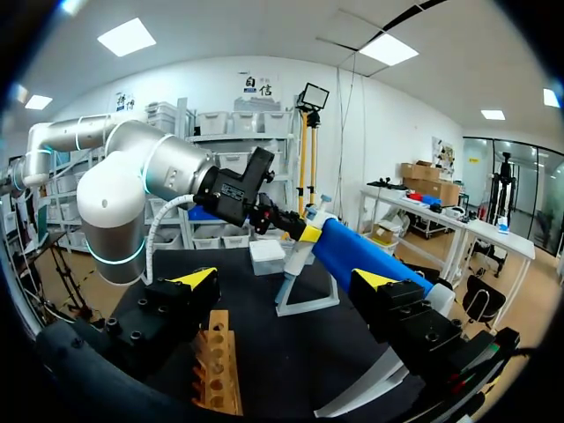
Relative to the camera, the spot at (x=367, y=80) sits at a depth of 235.3 centimeters.
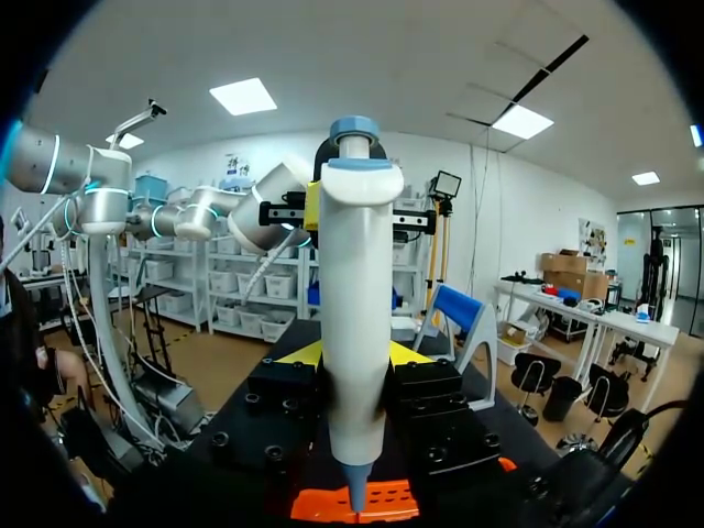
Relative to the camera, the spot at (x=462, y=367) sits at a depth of 40.6 centimeters.
